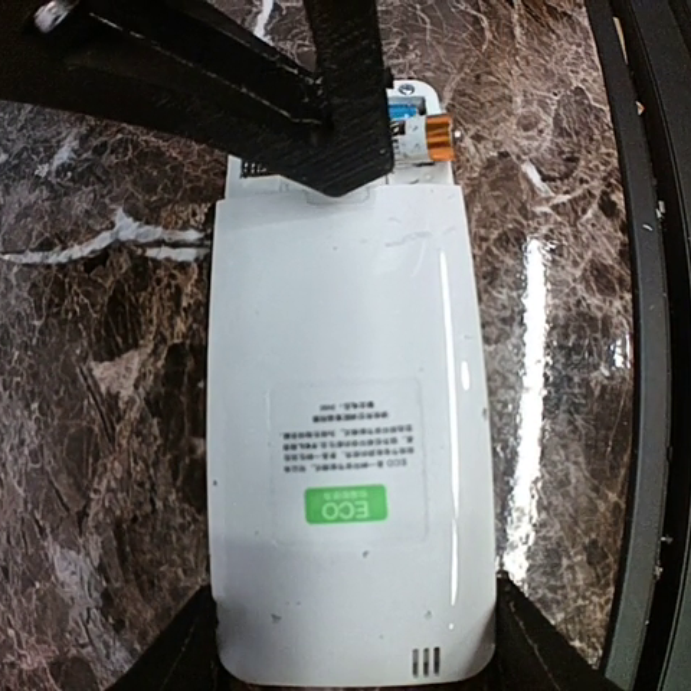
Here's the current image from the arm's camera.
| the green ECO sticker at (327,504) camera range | 9 cm |
